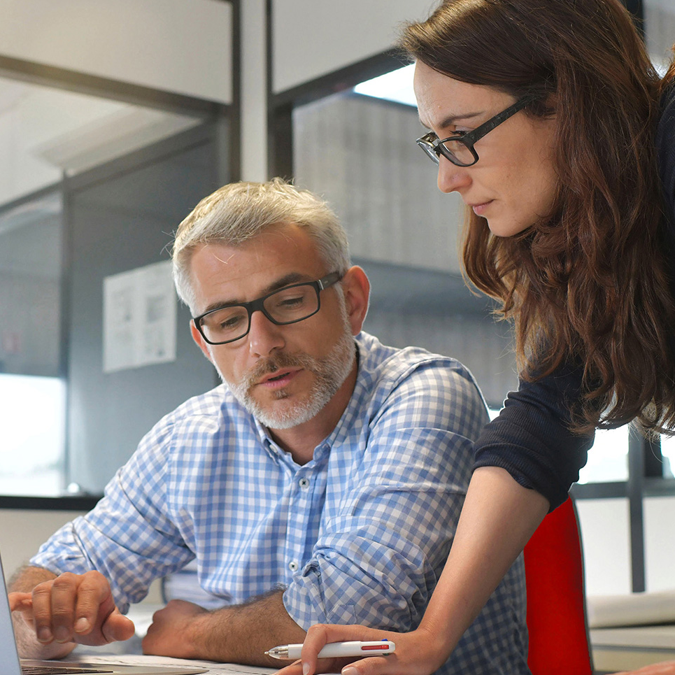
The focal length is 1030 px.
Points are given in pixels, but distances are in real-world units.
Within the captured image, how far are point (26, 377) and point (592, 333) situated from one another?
276 cm

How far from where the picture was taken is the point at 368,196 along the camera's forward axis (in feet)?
12.7

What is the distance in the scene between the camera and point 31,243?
12.1 ft

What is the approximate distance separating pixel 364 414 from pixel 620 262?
0.59 m

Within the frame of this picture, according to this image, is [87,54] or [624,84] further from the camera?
[87,54]

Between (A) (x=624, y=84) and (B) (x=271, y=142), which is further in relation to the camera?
(B) (x=271, y=142)

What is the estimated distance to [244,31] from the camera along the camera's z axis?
4209mm

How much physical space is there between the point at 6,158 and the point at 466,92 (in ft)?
9.30

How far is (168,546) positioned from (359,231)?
2291 millimetres

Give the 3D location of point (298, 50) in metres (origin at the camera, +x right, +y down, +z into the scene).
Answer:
(-0.15, -1.11, 3.97)

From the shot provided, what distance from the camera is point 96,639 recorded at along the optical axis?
142 cm

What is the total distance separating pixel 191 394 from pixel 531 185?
2792mm

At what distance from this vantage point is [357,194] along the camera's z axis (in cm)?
390

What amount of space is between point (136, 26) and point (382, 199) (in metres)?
1.15

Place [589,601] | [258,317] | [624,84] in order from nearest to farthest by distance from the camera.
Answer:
[624,84] < [258,317] < [589,601]

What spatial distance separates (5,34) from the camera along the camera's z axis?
3601 mm

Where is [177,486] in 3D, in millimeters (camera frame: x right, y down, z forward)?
(-260, 242, 1675)

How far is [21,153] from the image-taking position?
3708 millimetres

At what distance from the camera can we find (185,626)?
1423 mm

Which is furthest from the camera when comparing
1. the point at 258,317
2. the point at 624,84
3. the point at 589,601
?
the point at 589,601

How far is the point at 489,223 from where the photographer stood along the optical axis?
127cm

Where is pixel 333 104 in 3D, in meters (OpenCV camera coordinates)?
(-0.02, -0.90, 3.96)

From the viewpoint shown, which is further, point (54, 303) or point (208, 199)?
point (54, 303)
